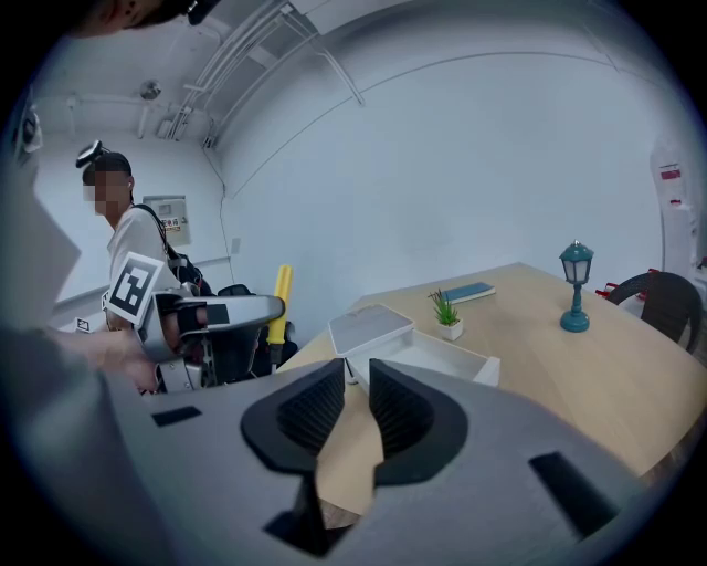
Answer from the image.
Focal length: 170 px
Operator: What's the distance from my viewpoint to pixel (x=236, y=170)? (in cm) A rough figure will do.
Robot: 145 centimeters
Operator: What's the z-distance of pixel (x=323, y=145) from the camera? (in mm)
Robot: 1016 millimeters
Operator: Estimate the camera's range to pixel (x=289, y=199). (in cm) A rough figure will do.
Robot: 123 centimeters
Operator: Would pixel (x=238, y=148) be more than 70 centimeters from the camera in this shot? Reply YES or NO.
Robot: YES
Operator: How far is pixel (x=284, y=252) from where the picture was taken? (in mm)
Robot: 1370 millimeters
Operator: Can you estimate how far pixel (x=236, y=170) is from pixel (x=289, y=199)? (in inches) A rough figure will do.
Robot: 39 inches
